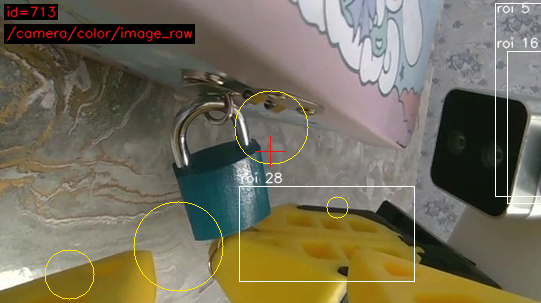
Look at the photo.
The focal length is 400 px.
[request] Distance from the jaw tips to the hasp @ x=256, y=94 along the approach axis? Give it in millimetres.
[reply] roughly 28 mm
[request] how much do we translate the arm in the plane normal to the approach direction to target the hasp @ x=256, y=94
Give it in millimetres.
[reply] right by 2 mm, up by 33 mm
